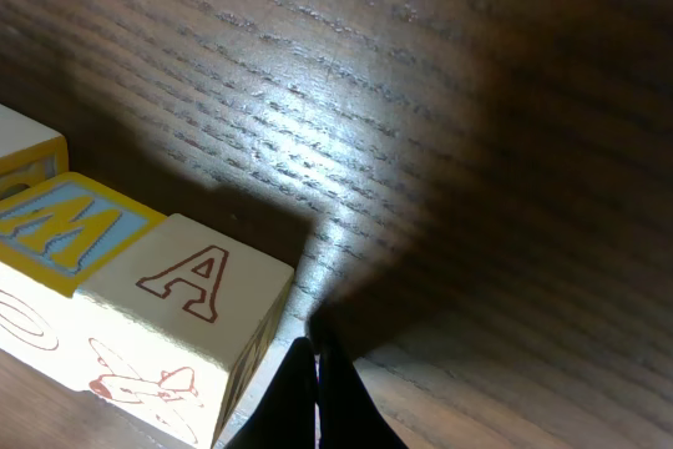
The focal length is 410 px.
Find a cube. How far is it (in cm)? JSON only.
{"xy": [180, 304], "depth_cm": 7.0}
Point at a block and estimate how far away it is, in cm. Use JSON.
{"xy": [35, 242], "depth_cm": 7.6}
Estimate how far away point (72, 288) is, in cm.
7.0
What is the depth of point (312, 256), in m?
0.084
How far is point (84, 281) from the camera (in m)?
0.072
